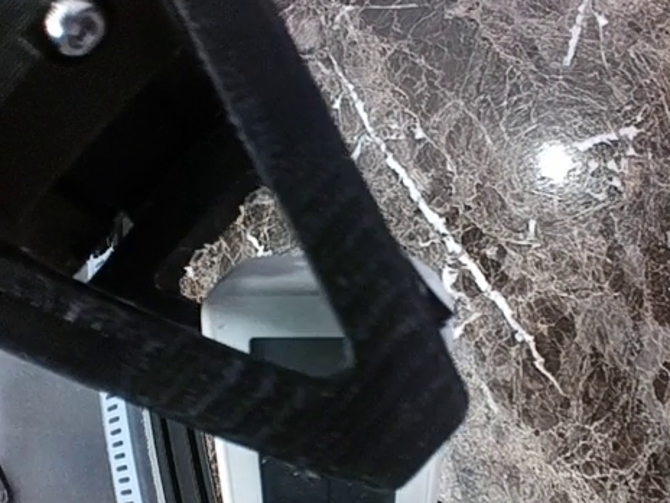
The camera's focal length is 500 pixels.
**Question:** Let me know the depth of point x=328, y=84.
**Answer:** 351 millimeters

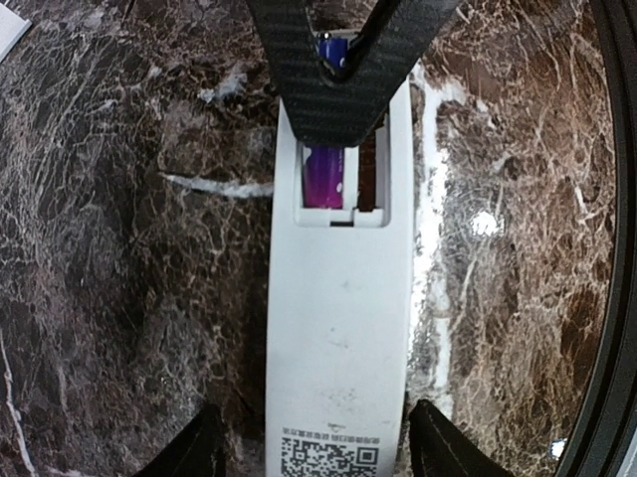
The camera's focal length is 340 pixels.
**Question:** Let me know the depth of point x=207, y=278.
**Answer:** 101 millimeters

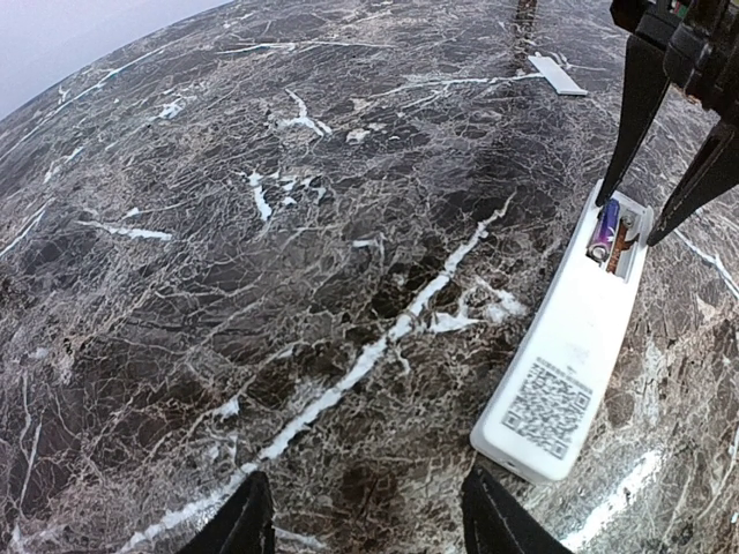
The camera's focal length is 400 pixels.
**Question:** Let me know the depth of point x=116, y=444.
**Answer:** 138 millimeters

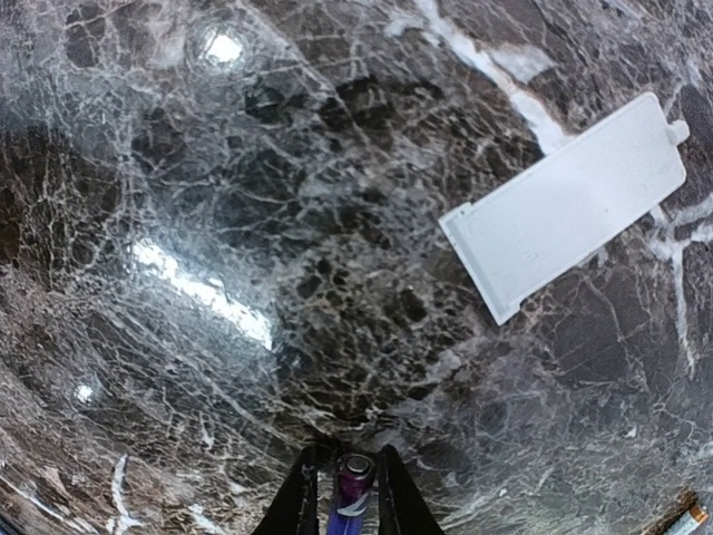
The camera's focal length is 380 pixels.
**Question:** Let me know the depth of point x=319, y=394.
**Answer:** 90 millimeters

